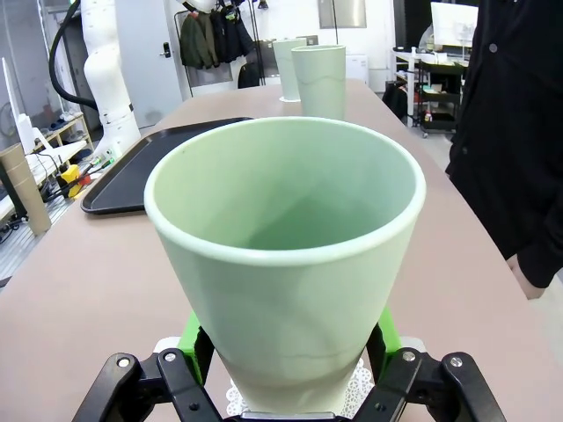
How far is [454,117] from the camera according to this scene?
2699 mm

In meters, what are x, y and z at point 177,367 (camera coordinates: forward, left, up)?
(0.090, 0.033, -0.046)

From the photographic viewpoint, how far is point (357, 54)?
3764 millimetres

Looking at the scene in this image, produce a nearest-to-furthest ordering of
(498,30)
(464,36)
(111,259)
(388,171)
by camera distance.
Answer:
(388,171) → (111,259) → (498,30) → (464,36)

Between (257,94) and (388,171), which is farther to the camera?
(257,94)

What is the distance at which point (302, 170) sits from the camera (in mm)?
120

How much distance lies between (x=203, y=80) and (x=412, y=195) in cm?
446.7

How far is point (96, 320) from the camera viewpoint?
25.7 cm

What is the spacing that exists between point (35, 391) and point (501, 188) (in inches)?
26.75

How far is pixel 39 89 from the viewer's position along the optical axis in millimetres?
2593

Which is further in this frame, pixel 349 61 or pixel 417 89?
pixel 349 61

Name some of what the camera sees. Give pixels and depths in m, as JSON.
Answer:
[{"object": "cup", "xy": [287, 264], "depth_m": 0.059}]

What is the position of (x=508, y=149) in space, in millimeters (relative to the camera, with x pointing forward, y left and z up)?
(422, -370, 117)

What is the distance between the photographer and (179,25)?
137.14 inches

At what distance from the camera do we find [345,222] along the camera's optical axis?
0.122 meters

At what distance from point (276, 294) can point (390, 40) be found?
4577 mm

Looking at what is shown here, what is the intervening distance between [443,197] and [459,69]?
2793mm

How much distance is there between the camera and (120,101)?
83.2cm
